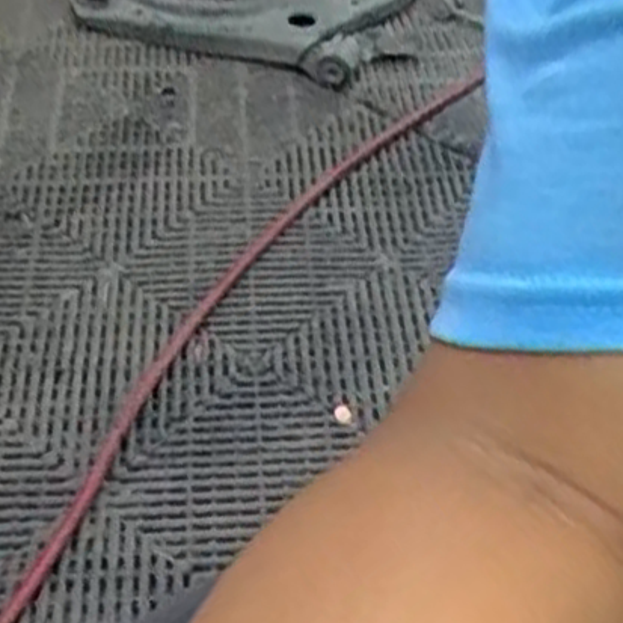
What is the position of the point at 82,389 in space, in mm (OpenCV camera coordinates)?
(-207, 71, 942)

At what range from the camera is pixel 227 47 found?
4.342 ft

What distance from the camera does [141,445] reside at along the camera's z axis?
904mm

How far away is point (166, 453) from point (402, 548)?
699mm

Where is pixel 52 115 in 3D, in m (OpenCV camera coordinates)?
(-0.302, -0.228, 1.227)

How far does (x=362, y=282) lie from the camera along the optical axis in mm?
1058

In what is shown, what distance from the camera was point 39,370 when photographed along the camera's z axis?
3.135 feet

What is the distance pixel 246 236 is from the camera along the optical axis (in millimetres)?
1097

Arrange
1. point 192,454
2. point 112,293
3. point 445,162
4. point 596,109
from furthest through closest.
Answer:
point 445,162
point 112,293
point 192,454
point 596,109

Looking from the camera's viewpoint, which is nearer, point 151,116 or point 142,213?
point 142,213

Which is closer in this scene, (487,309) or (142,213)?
(487,309)

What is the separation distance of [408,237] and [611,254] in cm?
87.6

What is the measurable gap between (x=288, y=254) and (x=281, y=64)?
12.84 inches

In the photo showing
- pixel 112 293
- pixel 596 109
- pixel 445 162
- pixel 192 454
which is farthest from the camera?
pixel 445 162

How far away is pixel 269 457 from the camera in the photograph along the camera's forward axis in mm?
900

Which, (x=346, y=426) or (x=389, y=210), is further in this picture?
(x=389, y=210)

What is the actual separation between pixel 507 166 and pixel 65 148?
1.013 meters

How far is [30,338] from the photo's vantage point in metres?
0.989

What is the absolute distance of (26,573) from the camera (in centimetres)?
80.9

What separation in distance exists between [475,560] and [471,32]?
4.096ft

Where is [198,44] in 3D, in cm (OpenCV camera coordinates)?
(-14.1, -33.3, 132.2)

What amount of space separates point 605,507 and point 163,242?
89.0cm

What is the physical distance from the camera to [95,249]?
1.079 metres
